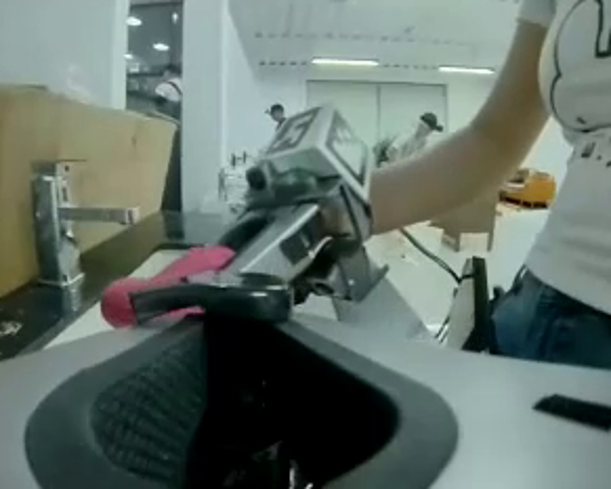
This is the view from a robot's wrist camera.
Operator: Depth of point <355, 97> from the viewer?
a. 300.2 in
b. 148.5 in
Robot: b. 148.5 in
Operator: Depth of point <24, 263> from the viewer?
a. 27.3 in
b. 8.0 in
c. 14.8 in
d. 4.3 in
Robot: c. 14.8 in
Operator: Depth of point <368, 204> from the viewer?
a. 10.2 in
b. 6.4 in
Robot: a. 10.2 in
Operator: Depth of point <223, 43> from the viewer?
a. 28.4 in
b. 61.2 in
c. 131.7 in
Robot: b. 61.2 in
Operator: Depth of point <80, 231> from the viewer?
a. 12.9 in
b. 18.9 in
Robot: b. 18.9 in
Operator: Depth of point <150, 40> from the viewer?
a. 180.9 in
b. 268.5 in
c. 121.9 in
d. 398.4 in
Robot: c. 121.9 in
